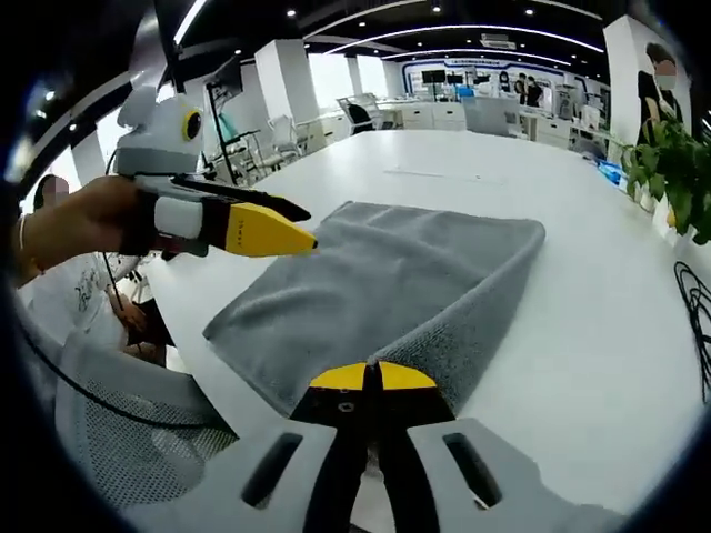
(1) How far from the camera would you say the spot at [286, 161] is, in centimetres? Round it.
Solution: 302 centimetres.
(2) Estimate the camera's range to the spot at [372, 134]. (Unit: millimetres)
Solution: 1040 millimetres.
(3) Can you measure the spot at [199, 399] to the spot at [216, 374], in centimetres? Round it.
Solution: 4 centimetres.
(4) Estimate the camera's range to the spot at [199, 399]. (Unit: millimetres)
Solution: 178 millimetres.
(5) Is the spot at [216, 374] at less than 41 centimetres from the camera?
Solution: Yes.
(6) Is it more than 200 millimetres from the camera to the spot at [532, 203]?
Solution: Yes.
